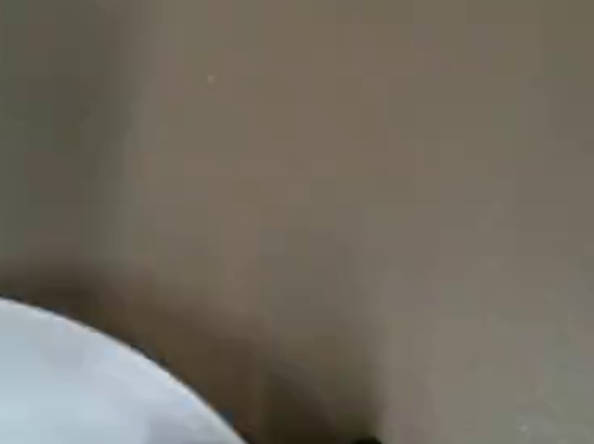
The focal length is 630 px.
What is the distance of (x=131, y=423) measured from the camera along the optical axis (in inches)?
5.38

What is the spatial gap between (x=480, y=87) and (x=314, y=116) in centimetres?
4.2

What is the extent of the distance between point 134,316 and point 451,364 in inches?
3.10

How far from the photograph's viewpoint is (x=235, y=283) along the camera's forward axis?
15.2 centimetres

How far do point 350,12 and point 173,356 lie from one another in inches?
3.74

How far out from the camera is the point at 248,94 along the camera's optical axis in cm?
15.5

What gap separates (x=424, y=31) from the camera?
0.16 m

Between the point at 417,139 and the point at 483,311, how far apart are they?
0.05 metres

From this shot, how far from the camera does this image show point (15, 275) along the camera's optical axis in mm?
151

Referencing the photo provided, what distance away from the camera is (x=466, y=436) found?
151mm

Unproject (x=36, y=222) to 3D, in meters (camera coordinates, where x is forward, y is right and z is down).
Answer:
(0.152, -0.063, 0.000)

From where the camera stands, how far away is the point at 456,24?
0.514 ft

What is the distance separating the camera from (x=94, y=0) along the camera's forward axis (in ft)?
0.51

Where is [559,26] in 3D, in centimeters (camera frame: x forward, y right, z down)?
(15.7, 6.6, -4.9)

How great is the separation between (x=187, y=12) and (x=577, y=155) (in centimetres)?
10.3

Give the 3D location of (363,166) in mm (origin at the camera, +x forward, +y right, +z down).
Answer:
(154, 16, -13)

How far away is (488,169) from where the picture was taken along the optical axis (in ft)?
0.51

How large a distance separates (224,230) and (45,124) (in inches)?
1.97
